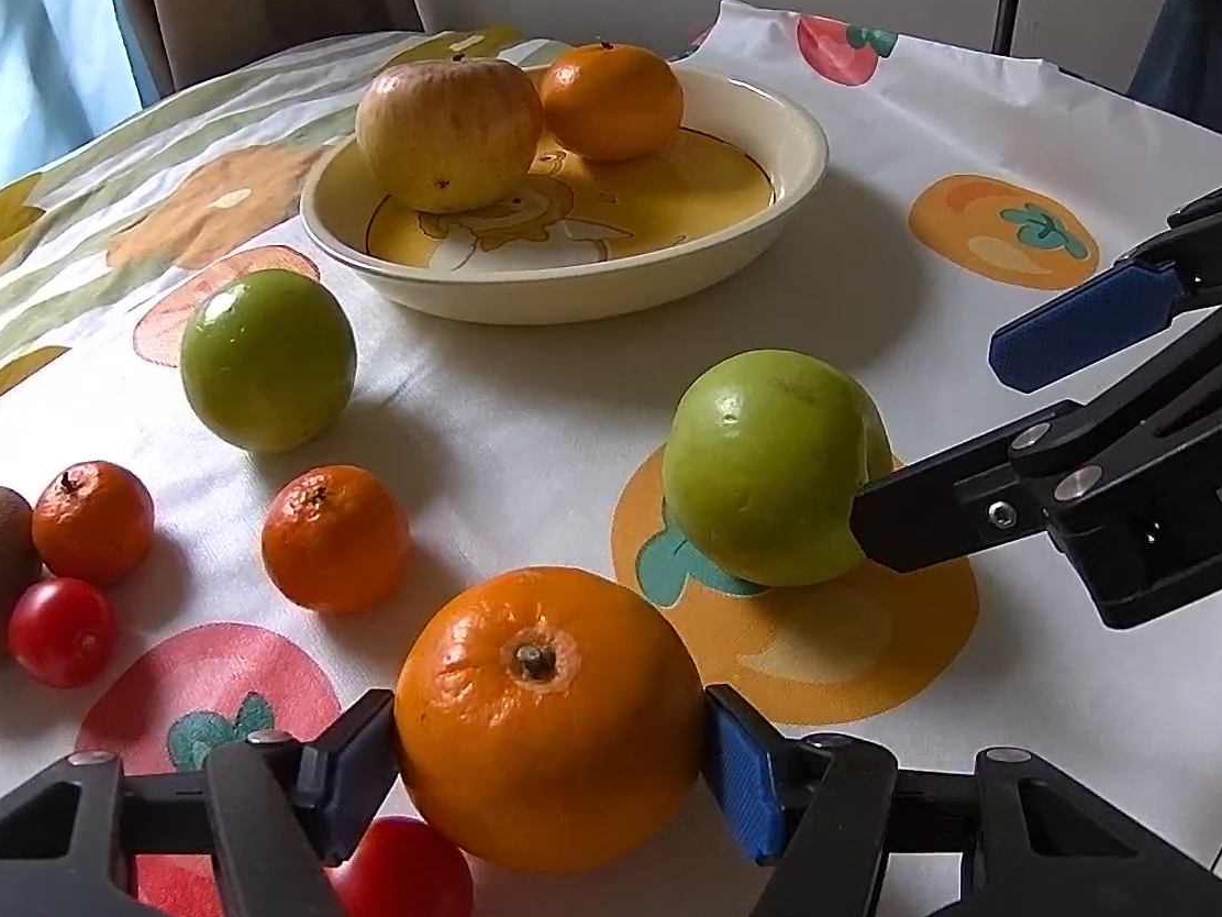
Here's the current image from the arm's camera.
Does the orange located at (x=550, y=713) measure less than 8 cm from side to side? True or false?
true
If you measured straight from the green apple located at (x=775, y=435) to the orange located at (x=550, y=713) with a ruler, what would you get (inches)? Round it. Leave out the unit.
3
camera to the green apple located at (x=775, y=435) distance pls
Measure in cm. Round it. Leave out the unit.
16
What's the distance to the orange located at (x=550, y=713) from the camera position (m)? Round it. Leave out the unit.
0.13
